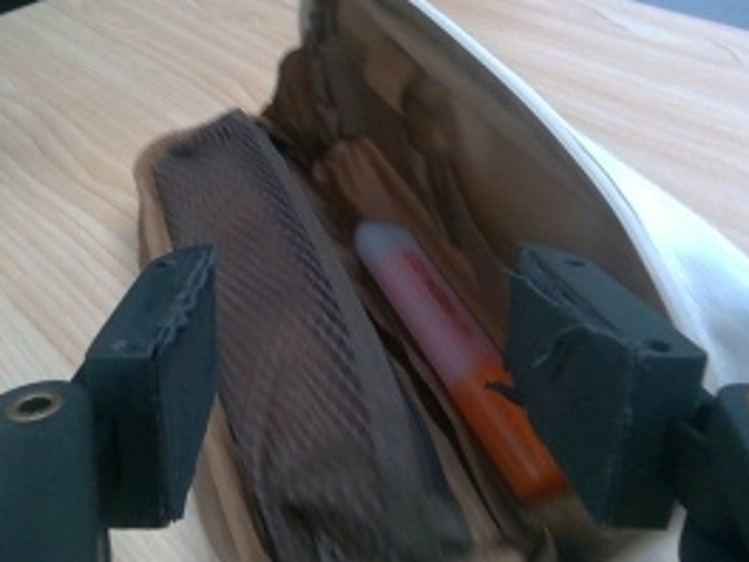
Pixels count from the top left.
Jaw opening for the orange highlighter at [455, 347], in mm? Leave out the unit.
21

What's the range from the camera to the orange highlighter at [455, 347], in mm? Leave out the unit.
204

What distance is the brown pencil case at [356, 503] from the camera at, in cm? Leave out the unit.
14.4

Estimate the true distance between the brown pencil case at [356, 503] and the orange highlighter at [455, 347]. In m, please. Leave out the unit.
0.076

